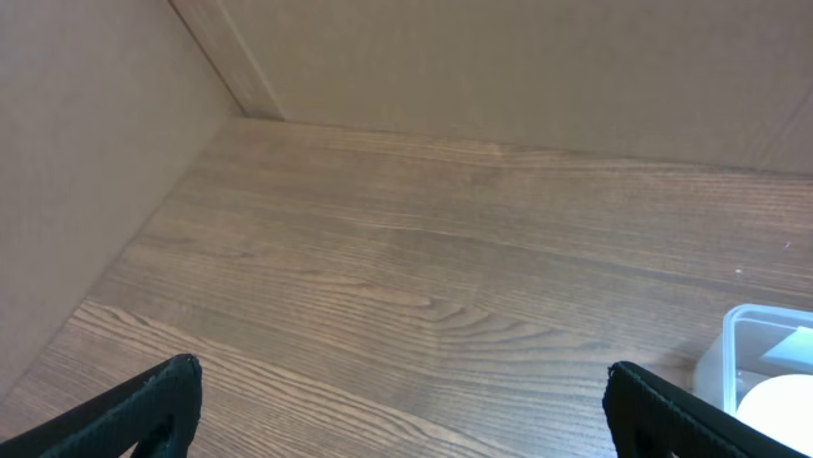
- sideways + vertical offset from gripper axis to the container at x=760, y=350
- Go 28.8 cm to the right and 16.3 cm down.
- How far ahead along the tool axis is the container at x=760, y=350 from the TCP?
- Looks like 18.6 cm.
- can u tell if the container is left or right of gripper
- From what I can see, right.
